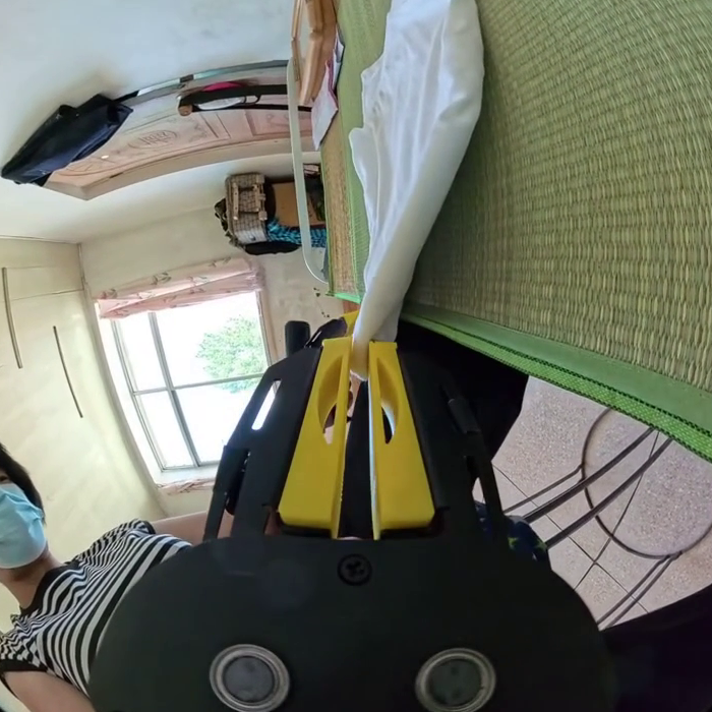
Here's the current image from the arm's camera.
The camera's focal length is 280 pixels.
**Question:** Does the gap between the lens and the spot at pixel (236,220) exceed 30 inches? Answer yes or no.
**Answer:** yes

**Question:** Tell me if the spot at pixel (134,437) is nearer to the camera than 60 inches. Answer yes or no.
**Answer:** no

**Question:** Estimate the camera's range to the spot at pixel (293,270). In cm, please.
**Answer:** Somewhere near 288.3 centimetres.

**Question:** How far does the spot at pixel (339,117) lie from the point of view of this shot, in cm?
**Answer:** The spot at pixel (339,117) sits about 56.2 centimetres away.

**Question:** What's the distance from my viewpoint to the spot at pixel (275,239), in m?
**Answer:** 2.468 metres, roughly.

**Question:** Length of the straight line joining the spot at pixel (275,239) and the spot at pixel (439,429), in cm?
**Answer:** The distance is about 274.5 centimetres.

